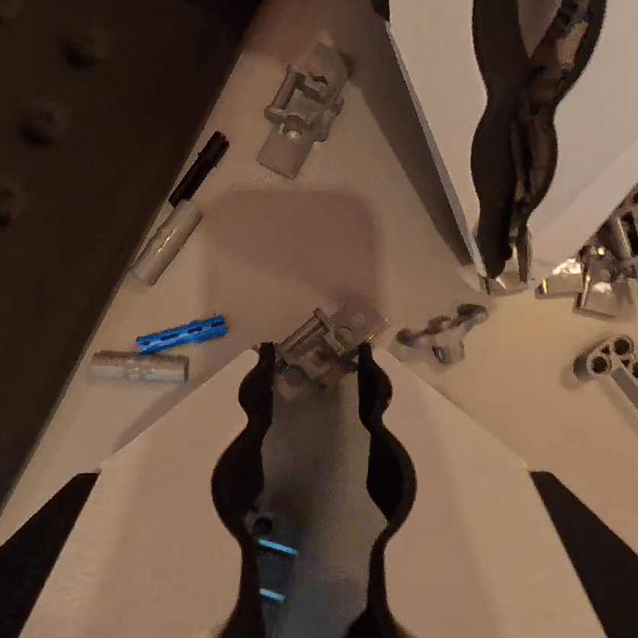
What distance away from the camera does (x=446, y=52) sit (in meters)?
0.13

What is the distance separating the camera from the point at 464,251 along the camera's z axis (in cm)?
17.8

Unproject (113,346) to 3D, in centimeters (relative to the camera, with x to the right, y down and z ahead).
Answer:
(-5.6, 0.9, 16.6)

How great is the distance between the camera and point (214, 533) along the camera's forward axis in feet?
0.26

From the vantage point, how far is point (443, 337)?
0.531 feet

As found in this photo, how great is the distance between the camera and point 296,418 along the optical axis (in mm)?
165

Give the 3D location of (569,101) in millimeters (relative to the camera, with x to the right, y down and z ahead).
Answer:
(45, -37, 119)

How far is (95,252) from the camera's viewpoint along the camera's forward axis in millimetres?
158

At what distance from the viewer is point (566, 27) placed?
189mm

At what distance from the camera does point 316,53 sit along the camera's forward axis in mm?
186

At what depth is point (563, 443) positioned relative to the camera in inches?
6.58
